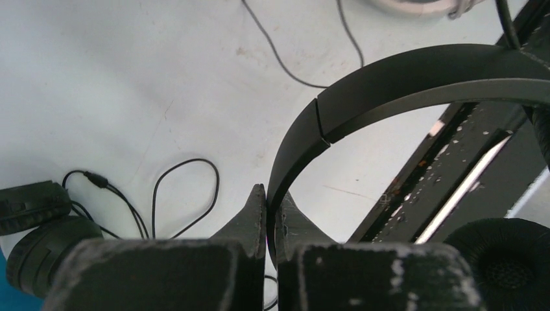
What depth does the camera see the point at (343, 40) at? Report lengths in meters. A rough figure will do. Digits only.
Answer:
0.36
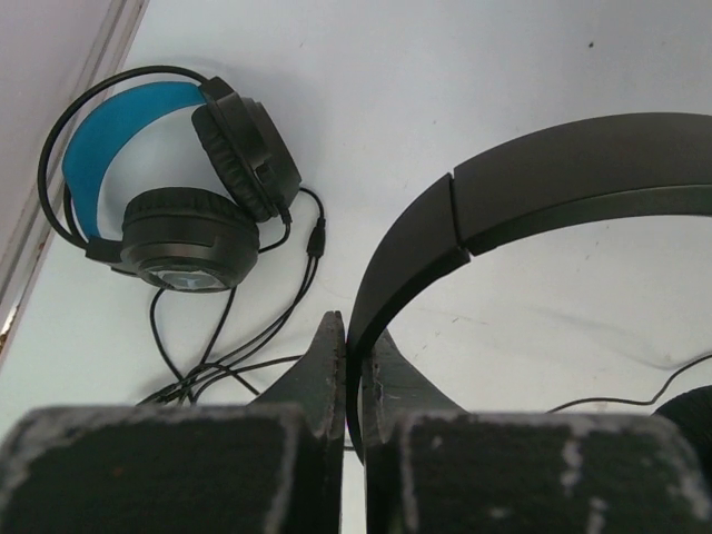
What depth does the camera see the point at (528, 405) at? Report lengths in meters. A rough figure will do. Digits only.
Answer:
0.39
